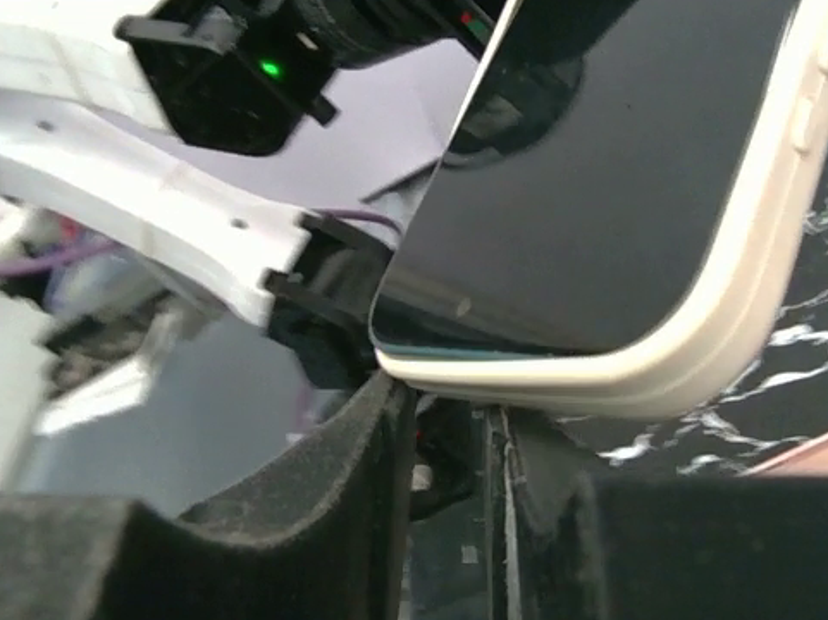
[INFO] the phone case at [644, 381] camera depth (inches): 3
[INFO] the phone case at [644, 381] sideways distance from gripper (inches; positive means right): 1
